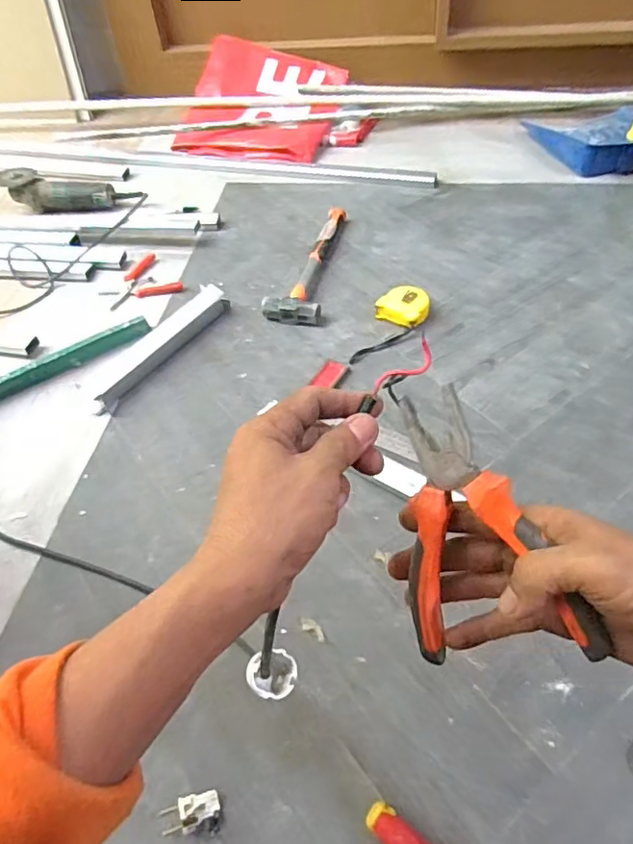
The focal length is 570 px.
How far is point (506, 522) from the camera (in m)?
0.320
